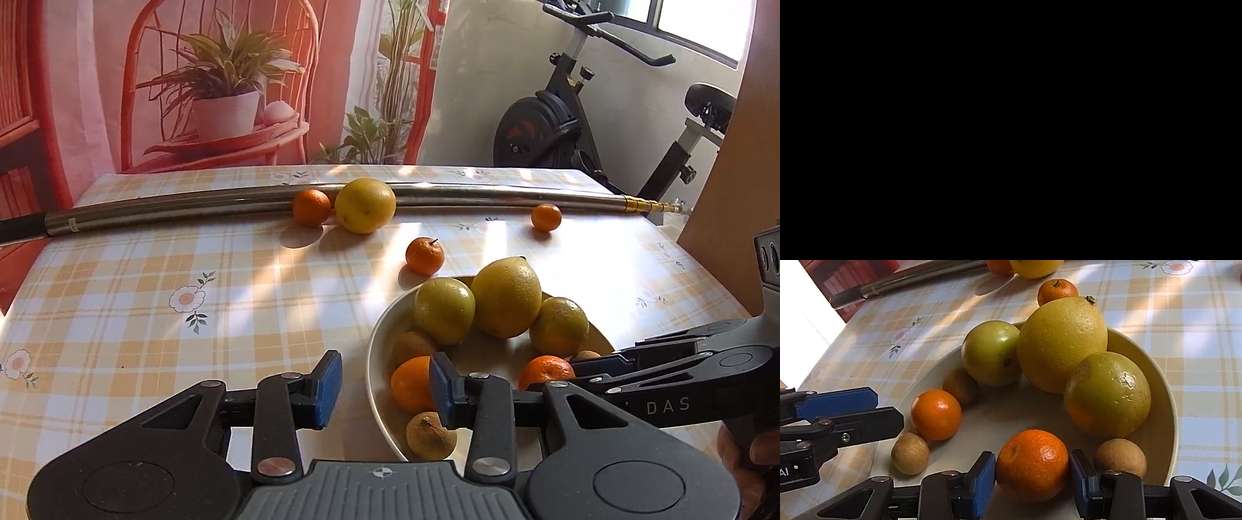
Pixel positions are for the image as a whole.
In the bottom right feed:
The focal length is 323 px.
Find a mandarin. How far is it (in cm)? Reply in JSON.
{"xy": [1033, 463], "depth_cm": 12.8}
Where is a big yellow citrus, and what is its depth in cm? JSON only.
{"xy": [1062, 345], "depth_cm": 18.2}
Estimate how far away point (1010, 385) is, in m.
0.238
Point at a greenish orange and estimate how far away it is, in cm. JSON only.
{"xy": [1107, 399], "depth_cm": 15.6}
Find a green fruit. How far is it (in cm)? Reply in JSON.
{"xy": [992, 352], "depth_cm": 21.1}
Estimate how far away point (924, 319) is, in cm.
37.4
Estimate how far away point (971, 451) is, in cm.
20.9
